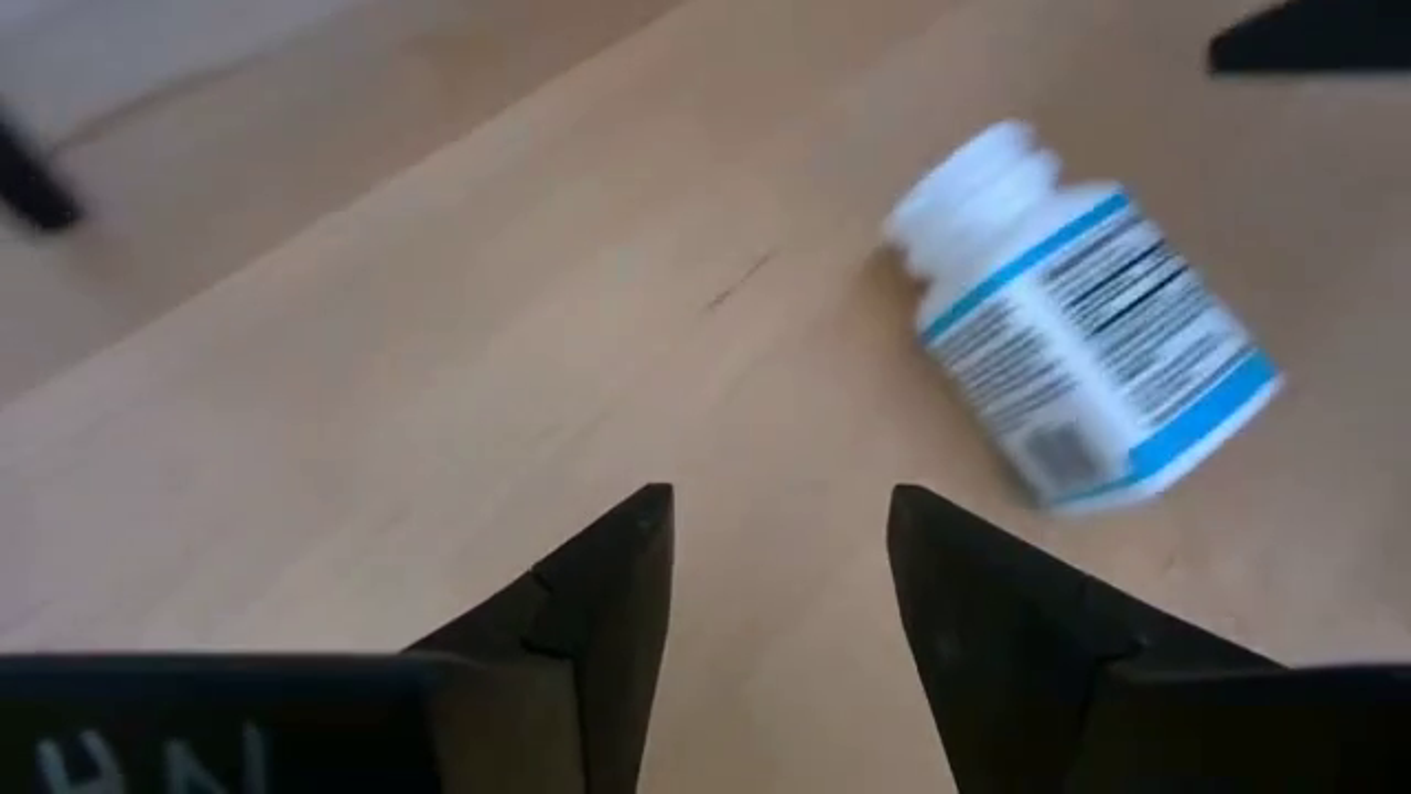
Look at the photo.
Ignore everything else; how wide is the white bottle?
0.055 m
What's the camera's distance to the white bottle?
0.143 m
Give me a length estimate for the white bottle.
0.082 m
